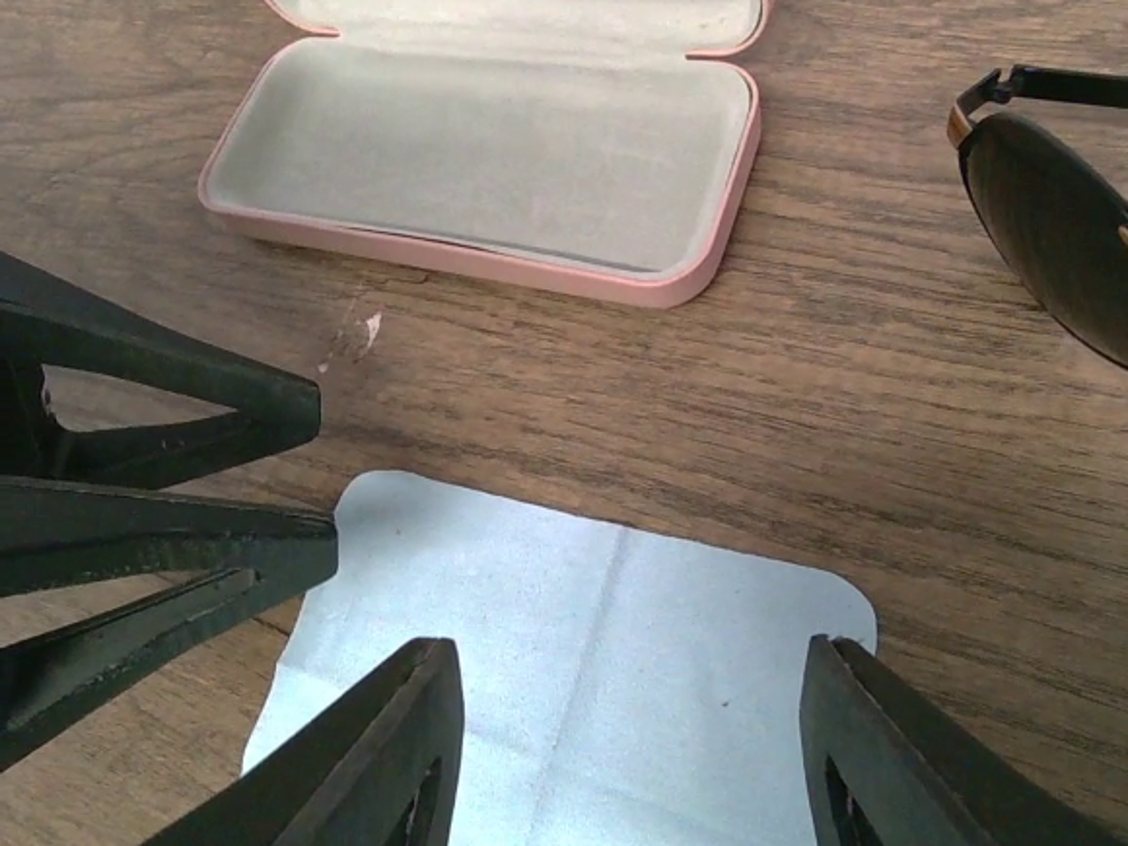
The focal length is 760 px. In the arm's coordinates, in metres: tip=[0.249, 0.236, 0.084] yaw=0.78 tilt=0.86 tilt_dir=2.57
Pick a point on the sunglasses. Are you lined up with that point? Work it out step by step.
Sunglasses: at (1090, 236)
Going straight down, the gripper lands at: (714, 702)
Gap right in the picture: about 0.074 m
Gap up in the picture: about 0.070 m
Picture right, in the arm's axes = (cos(yaw), sin(yaw)) = (cos(0.78), sin(0.78)) = (0.711, 0.703)
Picture up, in the arm's axes = (-sin(yaw), cos(yaw)) = (-0.703, 0.711)
Move = gap right * picture right + gap up * picture up = 0.074 * (0.711, 0.703) + 0.070 * (-0.703, 0.711) = (0.003, 0.102) m
New position = tip + move = (0.249, 0.236) + (0.003, 0.102) = (0.252, 0.338) m
Length of the move = sqrt(0.003^2 + 0.102^2) = 0.102 m
Lined up (within 0.02 m)? 0.102 >= 0.02, so no
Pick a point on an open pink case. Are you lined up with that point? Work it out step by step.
Open pink case: at (487, 146)
Going straight down, the gripper lands at: (714, 702)
Gap right in the picture: about -0.059 m
Gap up in the picture: about 0.154 m
Picture right, in the arm's axes = (cos(yaw), sin(yaw)) = (cos(0.78), sin(0.78)) = (0.711, 0.703)
Picture up, in the arm's axes = (-sin(yaw), cos(yaw)) = (-0.703, 0.711)
Move = gap right * picture right + gap up * picture up = -0.059 * (0.711, 0.703) + 0.154 * (-0.703, 0.711) = (-0.150, 0.068) m
New position = tip + move = (0.249, 0.236) + (-0.150, 0.068) = (0.099, 0.304) m
Length of the move = sqrt((-0.150)^2 + 0.068^2) = 0.165 m
Lined up (within 0.02 m)? 0.165 >= 0.02, so no
